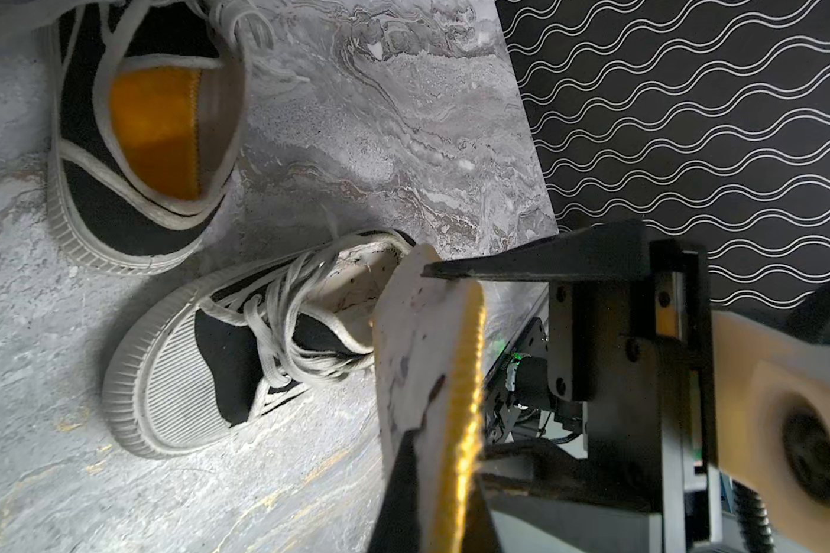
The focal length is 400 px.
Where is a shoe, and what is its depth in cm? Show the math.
Pixel: (263, 329)
Opposite edges: (230, 268), (292, 398)
Size in pixels = √((292 - 230)² + (398 - 268)²) = 144 px
Physical size ≈ 9.3 cm
Distance = focal length × physical size / size in pixels = 400 × 9.3 / 144 = 25.8 cm
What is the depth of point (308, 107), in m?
0.355
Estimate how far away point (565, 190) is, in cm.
70.9
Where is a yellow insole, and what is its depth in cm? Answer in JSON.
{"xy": [153, 103], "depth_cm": 23.5}
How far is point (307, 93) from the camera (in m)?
0.354
